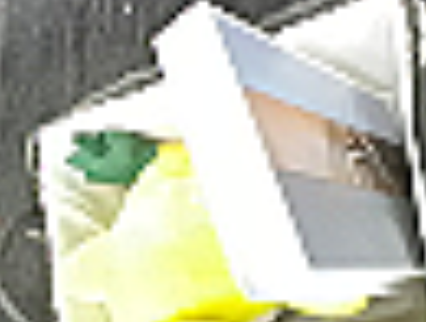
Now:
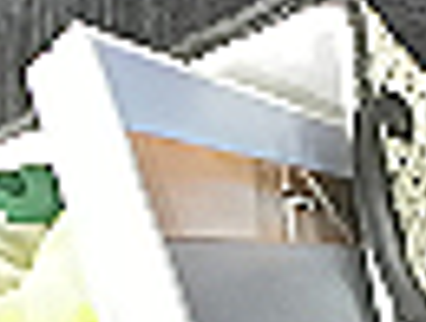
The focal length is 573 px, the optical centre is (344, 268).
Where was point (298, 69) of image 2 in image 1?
[350, 48]
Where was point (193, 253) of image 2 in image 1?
[291, 182]
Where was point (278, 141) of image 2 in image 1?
[341, 105]
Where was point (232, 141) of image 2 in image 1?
[309, 103]
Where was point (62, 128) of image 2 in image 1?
[184, 84]
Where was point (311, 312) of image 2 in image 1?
[372, 240]
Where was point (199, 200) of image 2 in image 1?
[291, 145]
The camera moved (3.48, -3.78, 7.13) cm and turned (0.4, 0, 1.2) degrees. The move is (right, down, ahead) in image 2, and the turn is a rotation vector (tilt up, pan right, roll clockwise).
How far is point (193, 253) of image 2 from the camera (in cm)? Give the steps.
Match in image 1: (291, 182)
Lens distortion: small
Corrected for the turn = (291, 182) rotated by (-0.4, 0, -1.2) degrees = (289, 187)
Shift in x = 289 - 193 = 96 px
Pixels from centre = 289 - 344 = -55 px
Depth = (focal length × move right - pixels from centre × move ahead) / shift = (573 × 3.48 - (-55) × 7.13) / 96 = (1994.04 - (-392.15)) / 96 = 2386.19 / 96 = 24.9 cm
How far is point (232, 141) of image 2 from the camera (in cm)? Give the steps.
Match in image 1: (309, 103)
Lens distortion: small
Corrected for the turn = (309, 103) rotated by (-0.4, 0, -1.2) degrees = (306, 108)
Shift in x = 306 - 232 = 74 px
Pixels from centre = 306 - 344 = -38 px
Depth = (focal length × move right - pixels from centre × move ahead) / shift = (573 × 3.48 - (-38) × 7.13) / 74 = (1994.04 - (-270.94)) / 74 = 2264.98 / 74 = 30.6 cm
